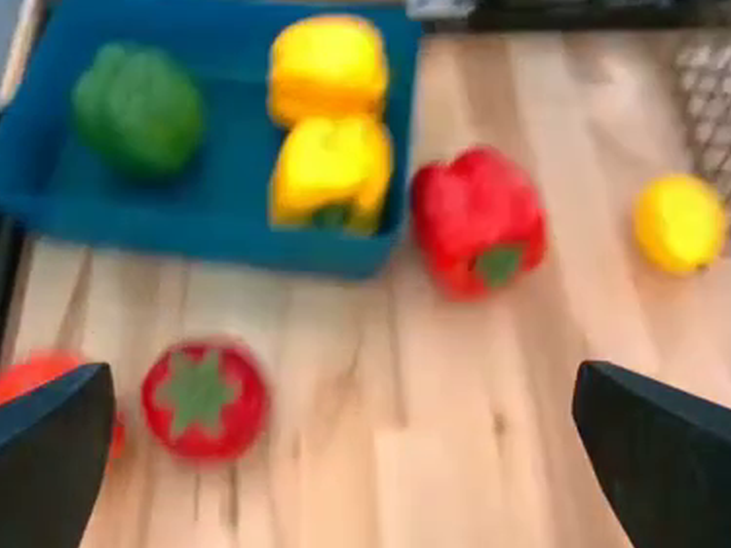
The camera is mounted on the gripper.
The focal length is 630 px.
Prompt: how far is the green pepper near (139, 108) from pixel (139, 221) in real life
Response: About 75 millimetres

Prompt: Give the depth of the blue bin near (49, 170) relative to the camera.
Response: About 416 millimetres

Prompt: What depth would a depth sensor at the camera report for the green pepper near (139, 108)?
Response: About 373 millimetres

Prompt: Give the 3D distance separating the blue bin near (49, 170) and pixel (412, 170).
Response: About 255 millimetres

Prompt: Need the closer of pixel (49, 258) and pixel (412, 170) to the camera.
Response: Pixel (49, 258)

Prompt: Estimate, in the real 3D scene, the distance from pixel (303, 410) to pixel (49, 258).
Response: About 198 millimetres

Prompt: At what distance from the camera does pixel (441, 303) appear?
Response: About 411 millimetres

